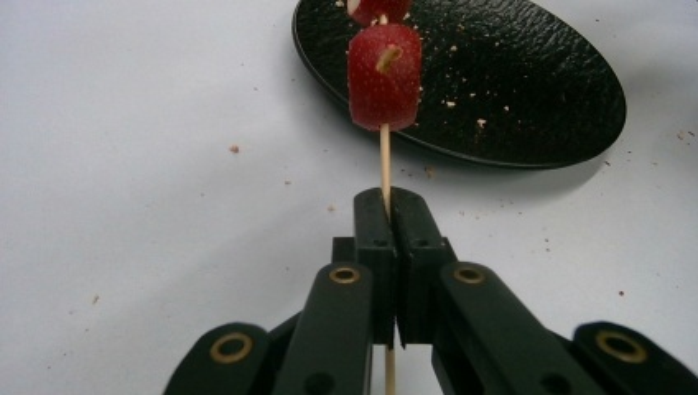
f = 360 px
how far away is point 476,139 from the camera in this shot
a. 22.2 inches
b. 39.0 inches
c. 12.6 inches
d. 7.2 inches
d.
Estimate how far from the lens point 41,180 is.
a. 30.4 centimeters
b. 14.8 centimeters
b.
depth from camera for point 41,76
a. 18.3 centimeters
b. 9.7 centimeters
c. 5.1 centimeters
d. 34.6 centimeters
a.
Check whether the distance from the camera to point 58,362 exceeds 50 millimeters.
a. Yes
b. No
a.
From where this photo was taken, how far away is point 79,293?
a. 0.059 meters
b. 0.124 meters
b.
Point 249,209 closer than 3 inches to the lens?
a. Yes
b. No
b.
